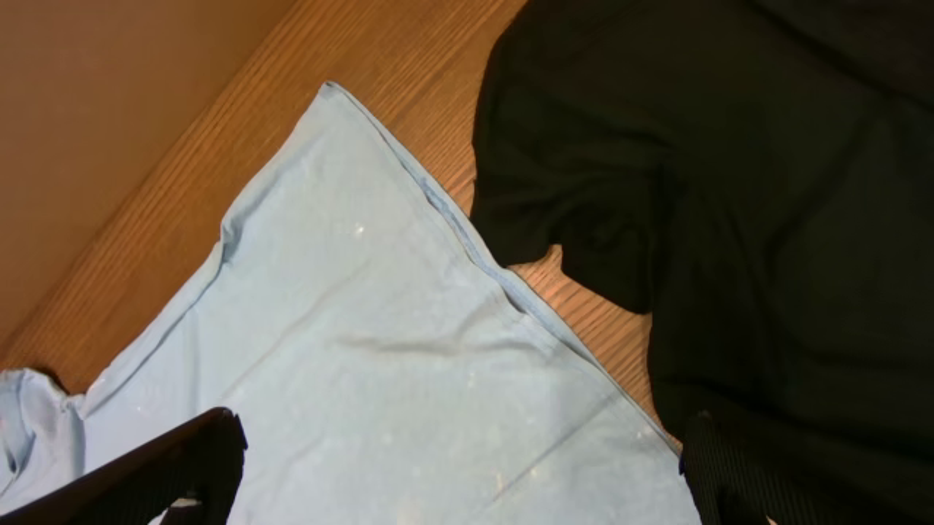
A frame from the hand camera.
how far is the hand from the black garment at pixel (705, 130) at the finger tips About 34.3 cm.
